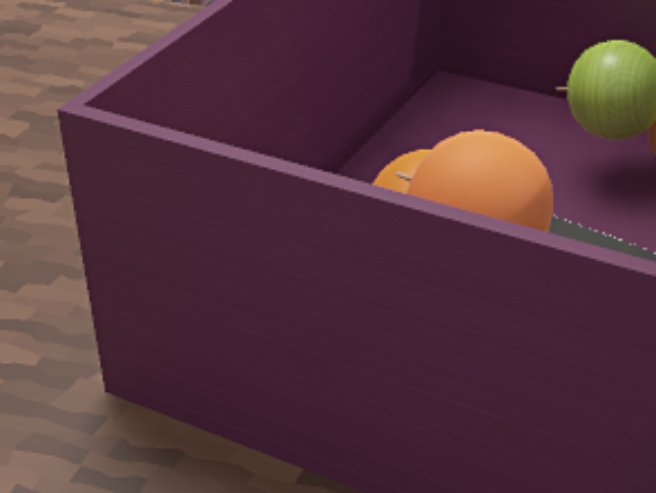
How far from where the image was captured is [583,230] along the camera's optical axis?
744 mm

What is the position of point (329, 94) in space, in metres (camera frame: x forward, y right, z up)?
(0.781, 0.001, 0.095)

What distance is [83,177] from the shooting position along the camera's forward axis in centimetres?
58.0

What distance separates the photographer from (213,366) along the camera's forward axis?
60.7 cm

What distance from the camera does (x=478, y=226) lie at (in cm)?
47.8

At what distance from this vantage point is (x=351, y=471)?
23.51 inches

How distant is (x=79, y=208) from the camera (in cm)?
59.4

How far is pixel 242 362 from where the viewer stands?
0.594 metres

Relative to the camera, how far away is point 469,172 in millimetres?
586

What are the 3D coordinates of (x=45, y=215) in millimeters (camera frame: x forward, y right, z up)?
(798, -179, 20)

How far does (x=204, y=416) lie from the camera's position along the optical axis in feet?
2.073
